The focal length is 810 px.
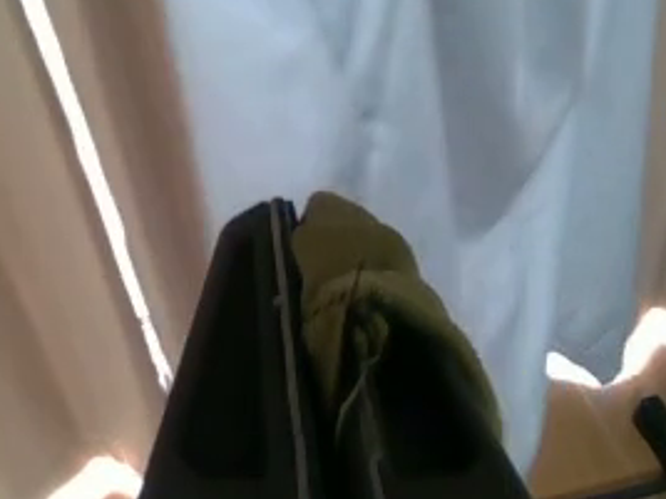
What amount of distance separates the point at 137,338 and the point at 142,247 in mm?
138

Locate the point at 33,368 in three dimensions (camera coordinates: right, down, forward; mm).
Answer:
(-330, 131, 855)

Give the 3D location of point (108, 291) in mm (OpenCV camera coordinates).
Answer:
(-220, 40, 768)

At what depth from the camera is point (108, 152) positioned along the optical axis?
65.0 centimetres

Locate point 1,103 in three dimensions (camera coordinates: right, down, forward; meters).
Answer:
(-0.263, -0.117, 0.615)

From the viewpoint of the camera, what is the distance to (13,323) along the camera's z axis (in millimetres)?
805

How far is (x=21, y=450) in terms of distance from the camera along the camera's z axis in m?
0.891

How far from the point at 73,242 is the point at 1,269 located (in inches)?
4.06

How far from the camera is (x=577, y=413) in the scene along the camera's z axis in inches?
42.14

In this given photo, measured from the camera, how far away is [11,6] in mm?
552

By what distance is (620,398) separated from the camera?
1088 millimetres

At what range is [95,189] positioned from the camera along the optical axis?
2.226ft

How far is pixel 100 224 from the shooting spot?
70.6 cm

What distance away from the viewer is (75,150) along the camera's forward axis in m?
0.647
